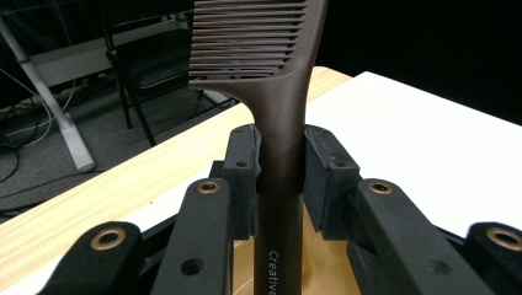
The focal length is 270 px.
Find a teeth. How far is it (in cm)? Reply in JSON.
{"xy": [245, 33], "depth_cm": 9.9}
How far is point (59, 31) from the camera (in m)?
1.383
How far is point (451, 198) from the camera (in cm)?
26.1
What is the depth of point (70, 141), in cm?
127.4
